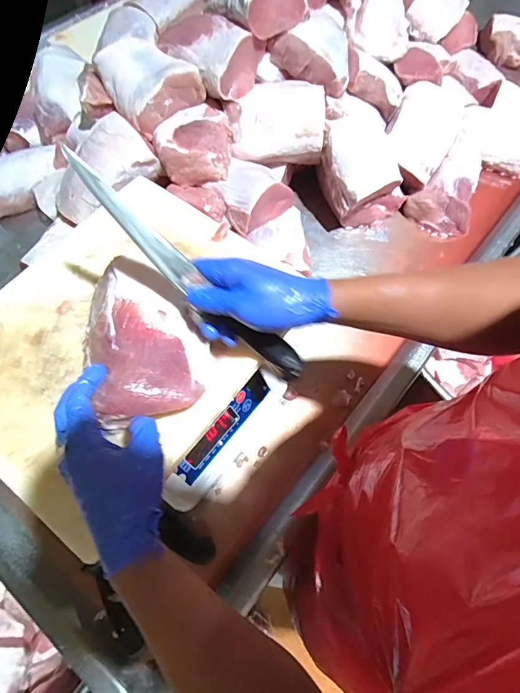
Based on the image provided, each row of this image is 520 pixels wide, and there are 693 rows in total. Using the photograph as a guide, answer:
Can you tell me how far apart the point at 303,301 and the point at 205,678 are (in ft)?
0.951

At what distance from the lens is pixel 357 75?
69.7cm

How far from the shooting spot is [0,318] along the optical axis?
46.7cm

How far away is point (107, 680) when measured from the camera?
45.2 cm

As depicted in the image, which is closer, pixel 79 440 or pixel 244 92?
pixel 79 440

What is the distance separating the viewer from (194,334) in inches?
16.70

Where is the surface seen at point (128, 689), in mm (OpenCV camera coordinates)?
(-149, 390, 452)

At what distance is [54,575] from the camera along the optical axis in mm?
508

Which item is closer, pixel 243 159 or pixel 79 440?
pixel 79 440

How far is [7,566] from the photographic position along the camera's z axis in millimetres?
500

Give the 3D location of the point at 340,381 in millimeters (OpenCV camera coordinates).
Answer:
(129, 56, 635)

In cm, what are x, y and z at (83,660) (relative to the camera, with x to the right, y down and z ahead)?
(-20.5, 36.5, 46.1)

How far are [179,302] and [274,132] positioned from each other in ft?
1.345

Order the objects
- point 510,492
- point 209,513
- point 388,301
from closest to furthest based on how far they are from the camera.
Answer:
1. point 510,492
2. point 388,301
3. point 209,513

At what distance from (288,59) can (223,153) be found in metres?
0.212

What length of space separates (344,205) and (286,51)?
0.897ft

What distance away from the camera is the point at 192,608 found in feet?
0.971

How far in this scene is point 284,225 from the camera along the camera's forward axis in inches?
27.04

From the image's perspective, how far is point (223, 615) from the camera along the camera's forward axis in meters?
0.308

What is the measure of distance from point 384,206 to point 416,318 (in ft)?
1.478

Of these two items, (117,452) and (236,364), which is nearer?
(117,452)

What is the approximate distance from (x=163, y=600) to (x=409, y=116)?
834 mm

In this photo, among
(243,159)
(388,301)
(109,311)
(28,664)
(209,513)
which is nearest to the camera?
(388,301)
